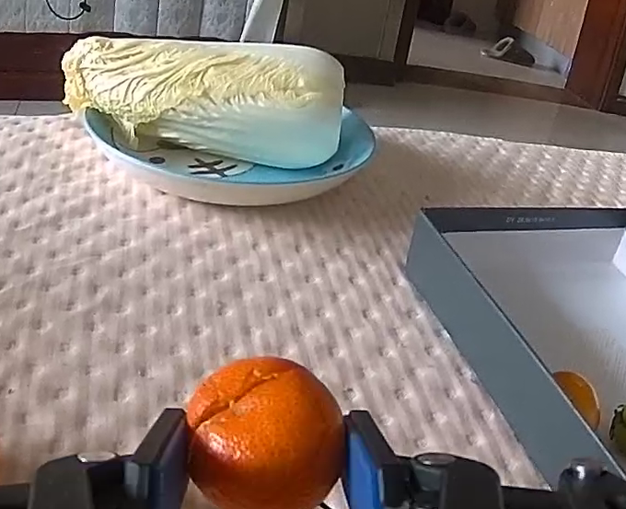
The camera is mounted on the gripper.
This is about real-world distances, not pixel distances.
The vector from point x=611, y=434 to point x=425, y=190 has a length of 25.3 centimeters.
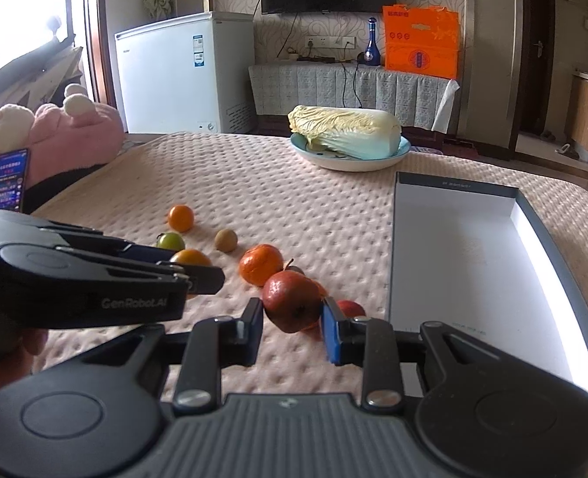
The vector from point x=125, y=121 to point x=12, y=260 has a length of 244.8 centimeters.
